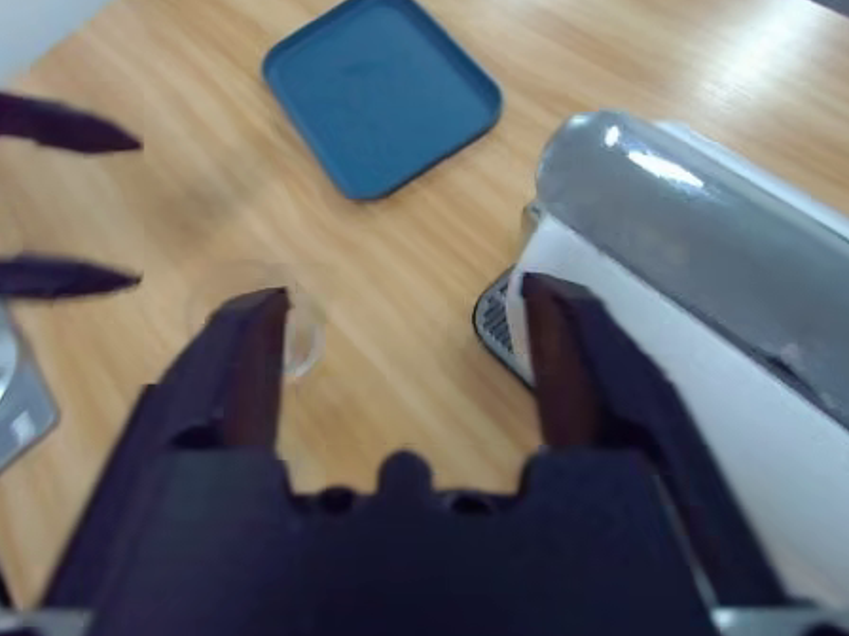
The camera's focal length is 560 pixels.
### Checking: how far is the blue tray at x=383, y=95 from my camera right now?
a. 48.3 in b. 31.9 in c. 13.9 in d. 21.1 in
d

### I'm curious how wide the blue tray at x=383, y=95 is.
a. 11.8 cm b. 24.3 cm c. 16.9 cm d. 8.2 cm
c

